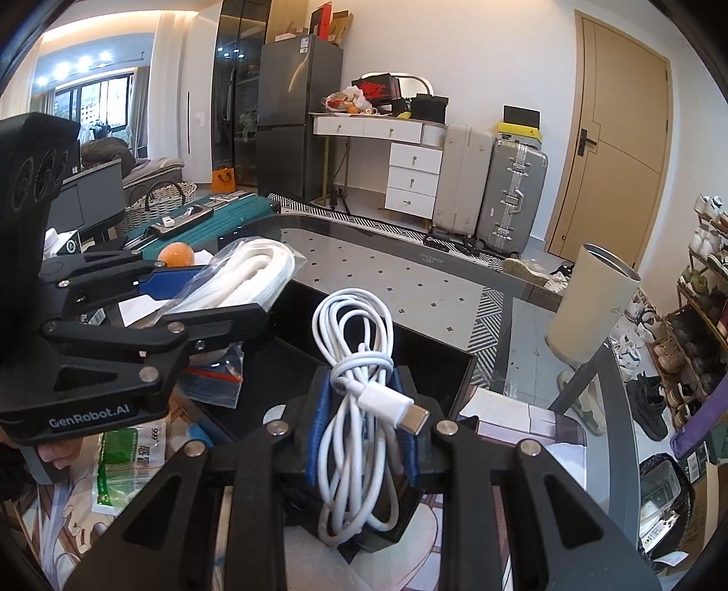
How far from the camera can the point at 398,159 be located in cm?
166.7

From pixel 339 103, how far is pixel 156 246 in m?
1.80

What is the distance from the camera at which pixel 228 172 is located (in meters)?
2.31

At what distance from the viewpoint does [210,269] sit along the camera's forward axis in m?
0.14

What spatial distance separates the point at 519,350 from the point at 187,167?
11.967 ft

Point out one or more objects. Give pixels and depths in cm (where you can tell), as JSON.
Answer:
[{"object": "rope bag", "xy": [255, 277]}, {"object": "black open-topped rectangular box", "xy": [437, 378], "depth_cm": 17.3}, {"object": "plug", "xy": [396, 405], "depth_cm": 8.3}, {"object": "bundled white USB-C charging cable", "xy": [355, 373]}]

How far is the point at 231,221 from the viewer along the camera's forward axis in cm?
59.2

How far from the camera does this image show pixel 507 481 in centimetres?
6.2

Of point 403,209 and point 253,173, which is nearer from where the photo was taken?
point 403,209

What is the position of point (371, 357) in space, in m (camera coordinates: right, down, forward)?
(0.004, 0.022, 0.111)

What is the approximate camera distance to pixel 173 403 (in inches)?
7.12

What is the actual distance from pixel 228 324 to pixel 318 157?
2251 millimetres

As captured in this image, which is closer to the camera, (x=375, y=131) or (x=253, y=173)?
(x=375, y=131)

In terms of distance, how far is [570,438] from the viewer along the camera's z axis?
0.18 m

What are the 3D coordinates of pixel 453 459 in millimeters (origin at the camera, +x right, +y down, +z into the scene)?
(26, 43, 65)

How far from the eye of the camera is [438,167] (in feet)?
5.18

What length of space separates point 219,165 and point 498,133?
2628mm

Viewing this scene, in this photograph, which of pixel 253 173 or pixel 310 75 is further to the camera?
pixel 253 173
